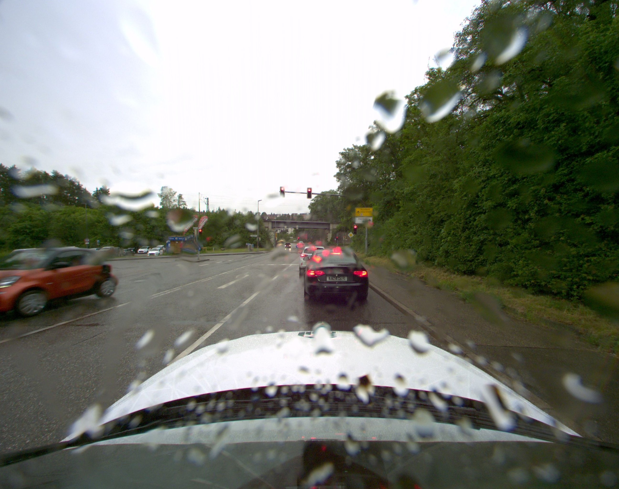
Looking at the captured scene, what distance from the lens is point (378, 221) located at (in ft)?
79.1

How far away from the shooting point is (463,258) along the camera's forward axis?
798 cm

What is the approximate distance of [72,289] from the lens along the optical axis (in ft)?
20.2

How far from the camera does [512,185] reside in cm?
578

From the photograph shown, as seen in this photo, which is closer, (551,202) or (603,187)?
(603,187)

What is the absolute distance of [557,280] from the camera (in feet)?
15.7

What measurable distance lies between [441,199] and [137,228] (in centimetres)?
6354

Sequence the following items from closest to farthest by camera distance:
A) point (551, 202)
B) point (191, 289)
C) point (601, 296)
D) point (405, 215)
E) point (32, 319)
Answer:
point (601, 296)
point (551, 202)
point (32, 319)
point (191, 289)
point (405, 215)

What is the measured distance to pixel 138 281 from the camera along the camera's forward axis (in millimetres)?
8404

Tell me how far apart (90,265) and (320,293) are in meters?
6.58

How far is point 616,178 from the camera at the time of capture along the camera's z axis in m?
3.83

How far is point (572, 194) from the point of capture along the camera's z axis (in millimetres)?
4562

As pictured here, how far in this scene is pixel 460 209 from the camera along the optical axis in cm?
819

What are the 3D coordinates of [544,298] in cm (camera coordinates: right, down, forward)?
(500, 113, 483)

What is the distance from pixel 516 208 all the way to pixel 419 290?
3331 mm

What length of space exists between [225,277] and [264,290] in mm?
4263

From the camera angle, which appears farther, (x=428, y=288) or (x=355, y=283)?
(x=428, y=288)

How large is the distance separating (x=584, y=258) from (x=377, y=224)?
63.6 feet

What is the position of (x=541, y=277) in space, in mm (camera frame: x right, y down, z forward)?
(5153, 719, 5041)

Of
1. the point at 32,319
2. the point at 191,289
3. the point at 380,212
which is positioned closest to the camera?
the point at 32,319

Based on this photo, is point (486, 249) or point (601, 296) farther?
point (486, 249)

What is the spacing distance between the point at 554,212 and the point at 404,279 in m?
5.32

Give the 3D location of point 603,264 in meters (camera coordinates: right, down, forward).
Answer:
(5.33, 0.36, 4.09)
